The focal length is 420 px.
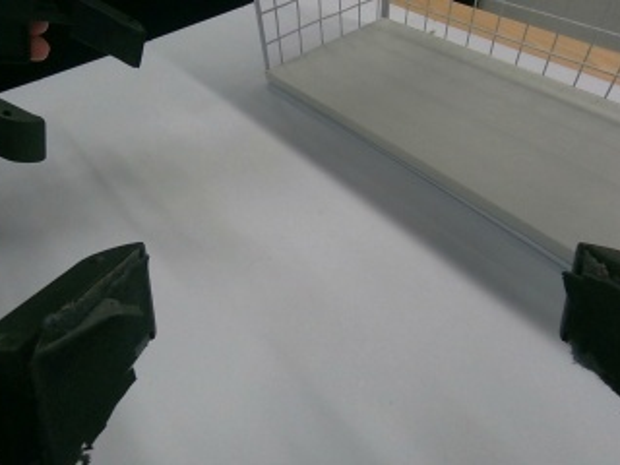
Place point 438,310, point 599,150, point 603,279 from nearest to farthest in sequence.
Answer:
point 603,279
point 438,310
point 599,150

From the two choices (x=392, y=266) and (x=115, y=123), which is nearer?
(x=392, y=266)

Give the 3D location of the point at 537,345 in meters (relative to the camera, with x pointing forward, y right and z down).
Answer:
(0.208, 0.114, 0.057)

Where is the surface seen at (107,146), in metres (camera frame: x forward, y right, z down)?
(0.347, -0.165, -0.071)

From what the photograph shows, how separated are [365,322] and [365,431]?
55 millimetres

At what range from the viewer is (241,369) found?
21.4 centimetres

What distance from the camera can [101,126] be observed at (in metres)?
0.365

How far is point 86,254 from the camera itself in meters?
0.272

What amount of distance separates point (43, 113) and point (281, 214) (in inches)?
10.45

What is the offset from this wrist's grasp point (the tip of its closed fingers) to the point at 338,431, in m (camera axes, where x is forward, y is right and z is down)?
(0.079, 0.002, 0.084)

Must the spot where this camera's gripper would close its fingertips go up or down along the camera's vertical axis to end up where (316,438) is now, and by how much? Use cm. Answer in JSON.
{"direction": "down", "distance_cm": 8.7}

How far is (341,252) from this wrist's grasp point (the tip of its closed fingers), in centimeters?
14.5

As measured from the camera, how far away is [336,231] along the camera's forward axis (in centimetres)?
26.9

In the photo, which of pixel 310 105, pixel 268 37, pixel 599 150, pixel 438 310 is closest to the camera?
pixel 438 310

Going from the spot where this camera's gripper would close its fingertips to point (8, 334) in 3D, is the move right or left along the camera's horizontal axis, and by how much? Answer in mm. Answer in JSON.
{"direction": "left", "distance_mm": 52}

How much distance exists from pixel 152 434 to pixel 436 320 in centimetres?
15.1

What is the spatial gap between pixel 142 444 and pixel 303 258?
0.126 meters

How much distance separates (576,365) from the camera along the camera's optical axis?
0.200 meters

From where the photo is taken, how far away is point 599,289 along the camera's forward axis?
0.076m

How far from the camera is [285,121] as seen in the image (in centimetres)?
35.2

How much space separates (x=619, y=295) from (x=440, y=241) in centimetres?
18.6

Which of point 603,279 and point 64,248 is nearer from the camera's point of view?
point 603,279

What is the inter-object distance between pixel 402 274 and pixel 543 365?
0.275 feet

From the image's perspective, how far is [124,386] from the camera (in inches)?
2.97

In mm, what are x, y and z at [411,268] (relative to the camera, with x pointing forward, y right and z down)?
(245, 60, 21)

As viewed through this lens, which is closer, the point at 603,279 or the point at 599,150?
the point at 603,279

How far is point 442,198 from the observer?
279 mm
